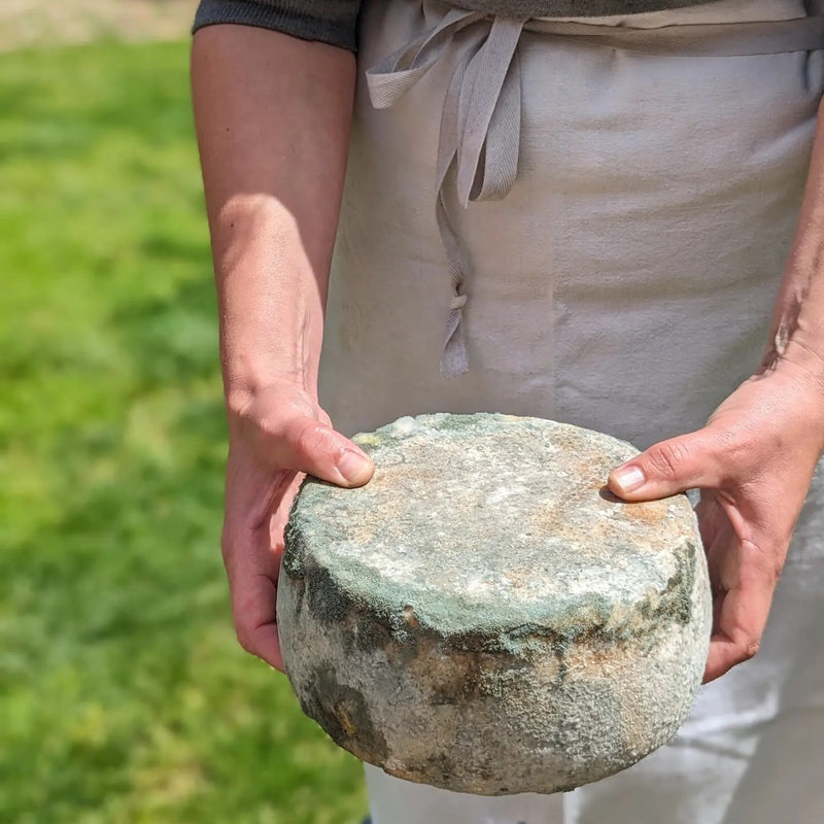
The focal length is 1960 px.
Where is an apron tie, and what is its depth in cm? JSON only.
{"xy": [462, 133], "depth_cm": 108.1}
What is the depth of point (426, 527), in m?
0.94
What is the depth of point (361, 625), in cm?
91.4
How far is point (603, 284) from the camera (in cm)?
112.4
